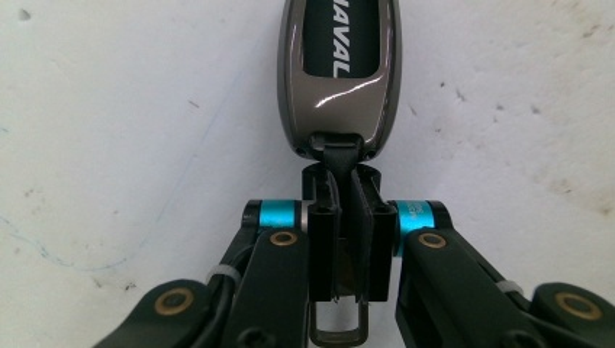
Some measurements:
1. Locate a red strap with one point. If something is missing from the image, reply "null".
null
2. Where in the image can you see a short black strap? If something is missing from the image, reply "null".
341,155
